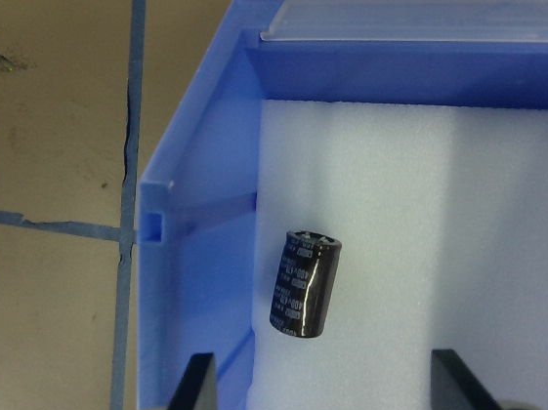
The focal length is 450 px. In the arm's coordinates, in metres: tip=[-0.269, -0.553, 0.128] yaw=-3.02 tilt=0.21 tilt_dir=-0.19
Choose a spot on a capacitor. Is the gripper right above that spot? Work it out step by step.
Capacitor: pixel (308, 266)
Where the gripper would land: (345, 298)
Gap right in the picture ≈ -0.016 m
Gap up in the picture ≈ 0.024 m
Picture right, in the arm's axes = (cos(yaw), sin(yaw)) = (cos(-3.02), sin(-3.02)) = (-0.993, -0.121)
Picture up, in the arm's axes = (-sin(yaw), cos(yaw)) = (0.121, -0.993)
Move = gap right × picture right + gap up × picture up = -0.016 × (-0.993, -0.121) + 0.024 × (0.121, -0.993) = (0.019, -0.022) m
Goal = tip + move = (-0.269, -0.553) + (0.019, -0.022) = (-0.250, -0.575) m
Distance to move = √(0.019² + (-0.022)²) = 0.029 m
Lined up (within 0.02 m)? 0.029 ≥ 0.02, so no
